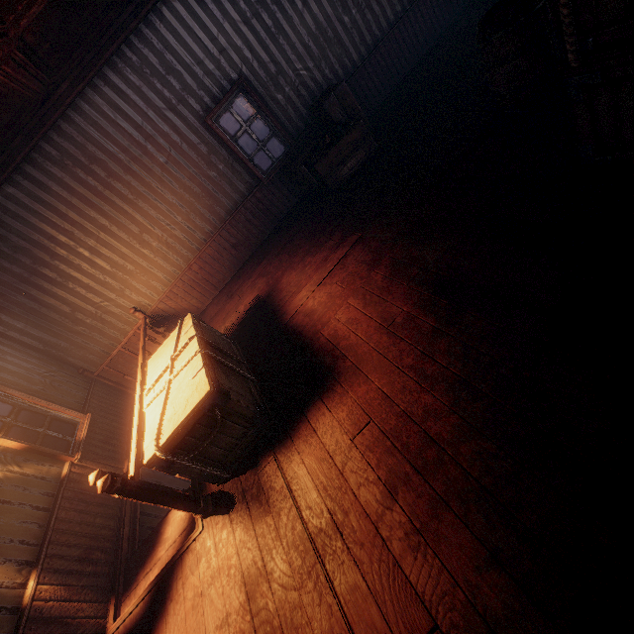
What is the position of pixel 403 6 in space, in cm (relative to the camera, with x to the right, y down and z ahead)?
(180, -643, 657)

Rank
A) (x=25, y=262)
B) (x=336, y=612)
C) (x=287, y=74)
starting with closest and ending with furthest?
1. (x=336, y=612)
2. (x=25, y=262)
3. (x=287, y=74)

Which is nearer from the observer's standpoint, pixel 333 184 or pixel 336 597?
pixel 336 597

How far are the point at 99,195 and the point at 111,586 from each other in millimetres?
5821

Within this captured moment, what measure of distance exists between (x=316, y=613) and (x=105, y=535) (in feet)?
11.5

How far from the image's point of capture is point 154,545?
382 cm

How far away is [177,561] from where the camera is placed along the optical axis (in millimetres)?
3312

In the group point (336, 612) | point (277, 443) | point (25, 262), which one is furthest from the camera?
point (25, 262)

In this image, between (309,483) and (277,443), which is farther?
(277,443)

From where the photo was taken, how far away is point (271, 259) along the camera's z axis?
20.2 feet

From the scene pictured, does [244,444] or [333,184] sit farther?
[333,184]

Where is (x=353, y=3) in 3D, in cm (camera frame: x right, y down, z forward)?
(70, -609, 616)

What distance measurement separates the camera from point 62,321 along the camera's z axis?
6.08 m

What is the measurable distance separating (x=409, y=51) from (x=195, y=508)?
9.20 meters

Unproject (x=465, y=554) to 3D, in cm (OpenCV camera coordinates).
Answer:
(86, 138, 184)

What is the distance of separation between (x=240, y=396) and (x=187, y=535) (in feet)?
5.50

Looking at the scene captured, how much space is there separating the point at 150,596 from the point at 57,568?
1.17 m

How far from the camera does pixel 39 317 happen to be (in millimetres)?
5895

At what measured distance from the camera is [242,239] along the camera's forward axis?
6895 millimetres

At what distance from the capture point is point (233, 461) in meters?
3.51

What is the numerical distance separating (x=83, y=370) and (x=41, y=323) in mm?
1177

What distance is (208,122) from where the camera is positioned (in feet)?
19.1

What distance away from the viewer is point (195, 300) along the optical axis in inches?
274
